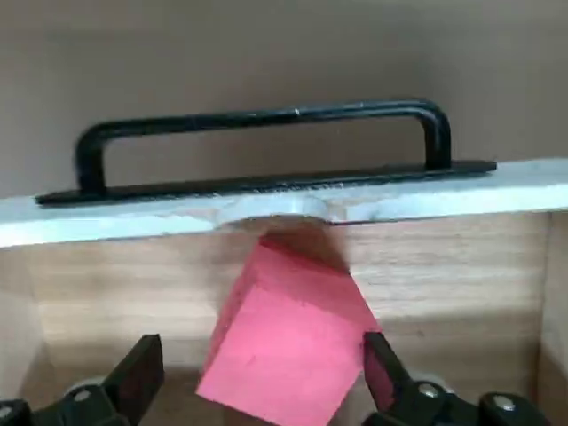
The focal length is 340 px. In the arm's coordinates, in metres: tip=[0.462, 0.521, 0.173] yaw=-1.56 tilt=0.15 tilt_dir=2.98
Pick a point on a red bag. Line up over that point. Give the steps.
Red bag: at (289, 338)
Where the gripper would land: (266, 334)
Error right in the picture ≈ 0.010 m
Error up in the picture ≈ 0.010 m
Picture right, in the arm's axes = (cos(yaw), sin(yaw)) = (cos(-1.56), sin(-1.56)) = (0.011, -1.000)
Picture up, in the arm's axes = (-sin(yaw), cos(yaw)) = (1.000, 0.011)
Move = error right · picture right + error up · picture up = 0.010 · (0.011, -1.000) + 0.010 · (1.000, 0.011) = (0.010, -0.010) m
New position = tip + move = (0.462, 0.521) + (0.010, -0.010) = (0.472, 0.511) m
Length of the move = √(0.010² + (-0.010)²) = 0.014 m
Lined up already (within 0.02 m)? 0.014 < 0.02, so yes
